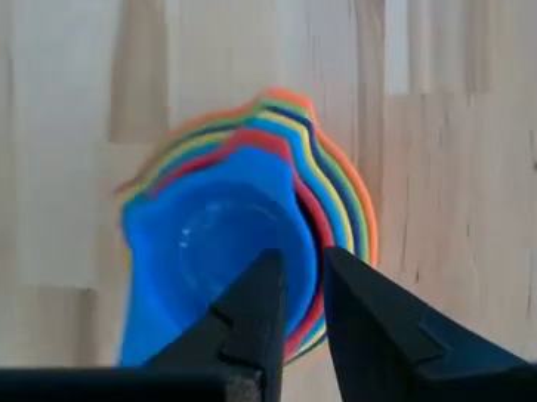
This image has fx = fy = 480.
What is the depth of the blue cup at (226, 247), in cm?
14.4
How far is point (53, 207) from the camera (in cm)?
23.4
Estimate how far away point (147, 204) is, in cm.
13.9
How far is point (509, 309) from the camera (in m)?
0.188
